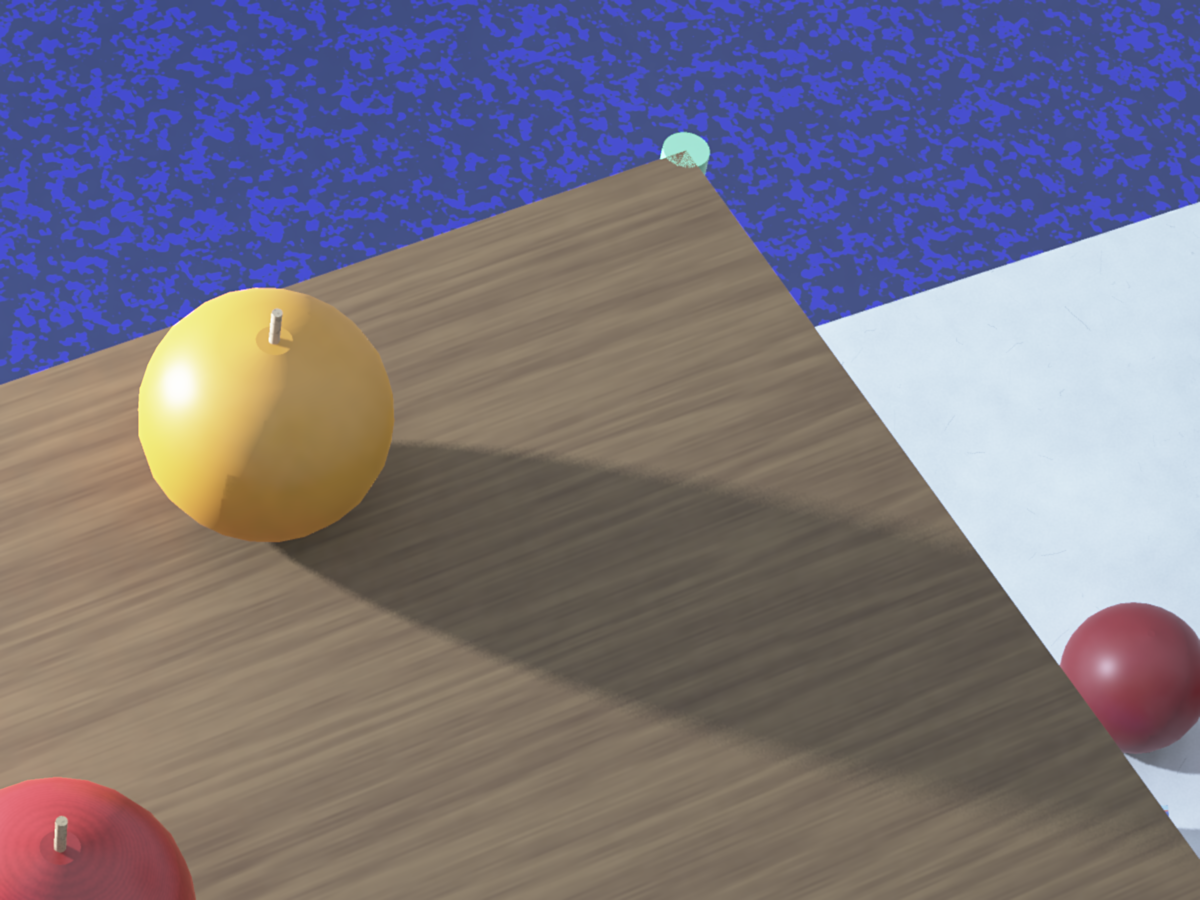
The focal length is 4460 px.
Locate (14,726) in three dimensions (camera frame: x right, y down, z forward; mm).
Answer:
(-135, 64, 1032)

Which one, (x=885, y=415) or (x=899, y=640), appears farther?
(x=885, y=415)

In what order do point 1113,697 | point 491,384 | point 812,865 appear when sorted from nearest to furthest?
1. point 812,865
2. point 491,384
3. point 1113,697

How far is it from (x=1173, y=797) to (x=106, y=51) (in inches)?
60.78

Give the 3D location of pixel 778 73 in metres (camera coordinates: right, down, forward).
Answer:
(0.125, -0.264, 3.129)

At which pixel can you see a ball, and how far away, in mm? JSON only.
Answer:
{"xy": [1137, 674], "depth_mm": 1648}

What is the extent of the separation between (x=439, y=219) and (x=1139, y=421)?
1265mm

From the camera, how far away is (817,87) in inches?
123.04

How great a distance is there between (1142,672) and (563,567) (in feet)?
1.992

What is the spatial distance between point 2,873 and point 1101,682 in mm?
774

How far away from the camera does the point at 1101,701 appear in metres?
1.654

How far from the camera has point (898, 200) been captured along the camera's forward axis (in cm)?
306.9

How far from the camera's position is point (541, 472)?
3.602ft

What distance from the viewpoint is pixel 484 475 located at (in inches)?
43.11

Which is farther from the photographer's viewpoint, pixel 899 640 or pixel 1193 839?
pixel 1193 839

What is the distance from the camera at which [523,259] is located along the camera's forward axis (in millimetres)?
1140

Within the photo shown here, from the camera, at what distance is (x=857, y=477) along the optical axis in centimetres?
110.9

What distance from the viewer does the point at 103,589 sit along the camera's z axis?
1060mm
